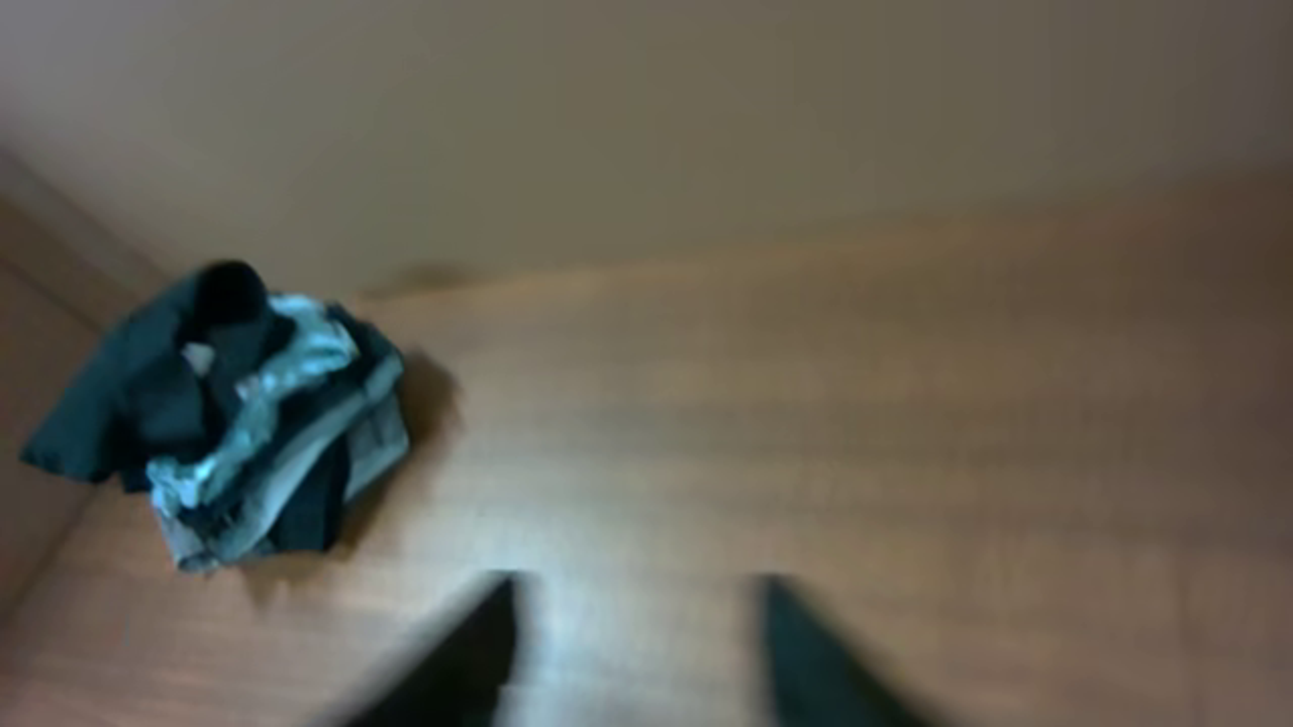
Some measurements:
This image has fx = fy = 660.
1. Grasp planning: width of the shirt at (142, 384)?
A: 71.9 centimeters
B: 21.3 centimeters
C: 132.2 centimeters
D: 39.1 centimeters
B
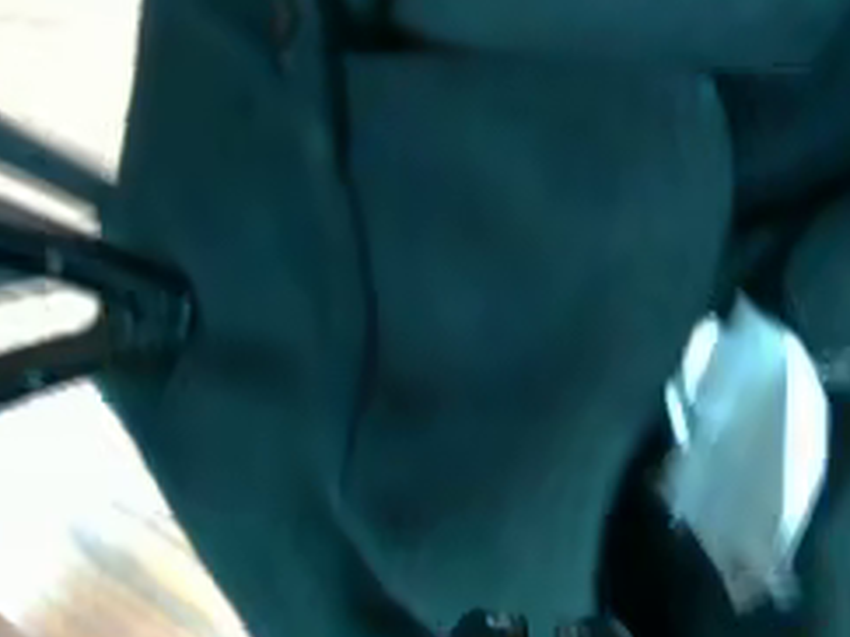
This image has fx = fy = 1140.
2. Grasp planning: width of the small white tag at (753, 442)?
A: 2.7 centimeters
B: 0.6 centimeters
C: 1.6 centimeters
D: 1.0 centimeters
A
